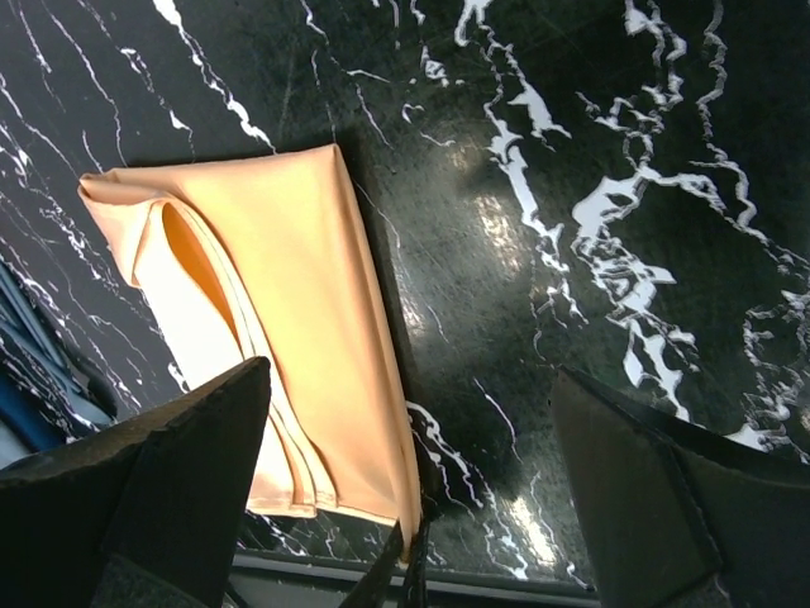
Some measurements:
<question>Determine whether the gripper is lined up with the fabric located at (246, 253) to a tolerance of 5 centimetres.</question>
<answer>No</answer>
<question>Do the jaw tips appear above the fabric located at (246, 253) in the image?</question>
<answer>No.</answer>
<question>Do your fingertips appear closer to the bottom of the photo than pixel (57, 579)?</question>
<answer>No.</answer>
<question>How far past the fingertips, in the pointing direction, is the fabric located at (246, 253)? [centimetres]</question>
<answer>Around 10.0 centimetres forward.</answer>
